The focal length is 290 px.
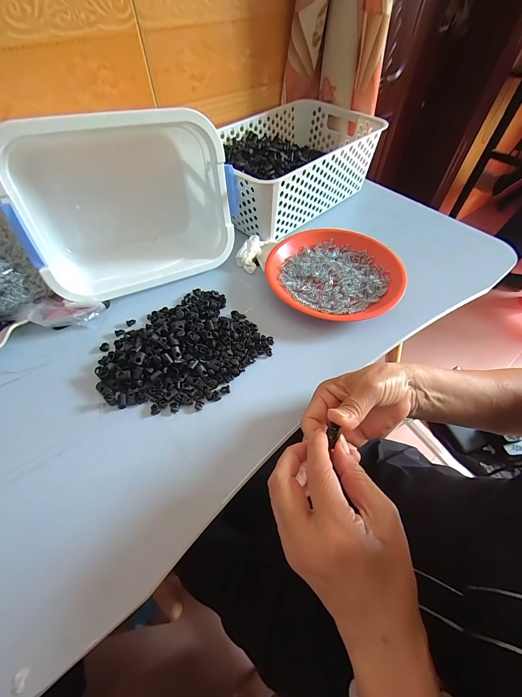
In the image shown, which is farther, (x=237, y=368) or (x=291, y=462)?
(x=237, y=368)

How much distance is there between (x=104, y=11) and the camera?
348 mm

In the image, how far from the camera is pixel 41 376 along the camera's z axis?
0.331 metres

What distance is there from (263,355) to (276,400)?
6.2 centimetres

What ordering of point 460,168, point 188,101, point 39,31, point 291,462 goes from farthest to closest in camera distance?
point 460,168 → point 188,101 → point 39,31 → point 291,462

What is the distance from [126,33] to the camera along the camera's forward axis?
369 millimetres

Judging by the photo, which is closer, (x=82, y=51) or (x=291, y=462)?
(x=291, y=462)

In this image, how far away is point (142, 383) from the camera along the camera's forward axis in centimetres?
32.0

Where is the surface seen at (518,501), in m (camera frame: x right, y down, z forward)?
(0.254, 0.151, 0.286)

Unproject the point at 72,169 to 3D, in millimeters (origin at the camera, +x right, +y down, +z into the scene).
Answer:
(-260, -246, 398)

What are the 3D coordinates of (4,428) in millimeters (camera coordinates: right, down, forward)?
(-260, 81, 292)

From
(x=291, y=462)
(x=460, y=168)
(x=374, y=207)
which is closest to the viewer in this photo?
(x=291, y=462)

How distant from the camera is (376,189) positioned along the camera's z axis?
0.579 m

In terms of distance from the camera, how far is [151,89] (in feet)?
1.390

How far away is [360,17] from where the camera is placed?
0.456m

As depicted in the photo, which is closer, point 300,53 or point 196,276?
point 196,276

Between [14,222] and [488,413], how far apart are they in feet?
1.773

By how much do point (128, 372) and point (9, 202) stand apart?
20.9 centimetres

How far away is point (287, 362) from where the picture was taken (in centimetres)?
36.2

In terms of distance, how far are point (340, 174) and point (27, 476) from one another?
0.588 m

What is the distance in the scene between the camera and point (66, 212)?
16.21 inches

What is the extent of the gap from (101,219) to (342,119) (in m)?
0.466

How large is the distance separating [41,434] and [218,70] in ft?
1.881
